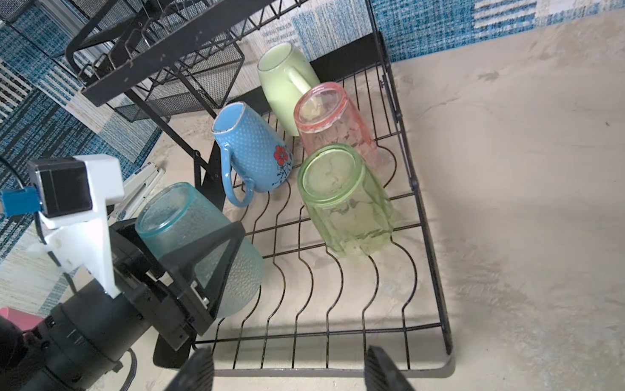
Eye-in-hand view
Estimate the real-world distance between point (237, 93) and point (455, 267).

58.0 cm or so.

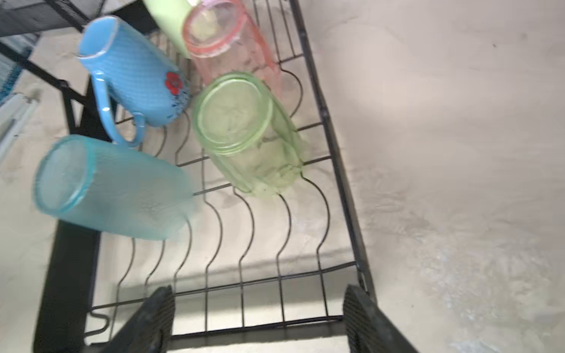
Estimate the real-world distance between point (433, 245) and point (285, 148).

14.5 cm or so.

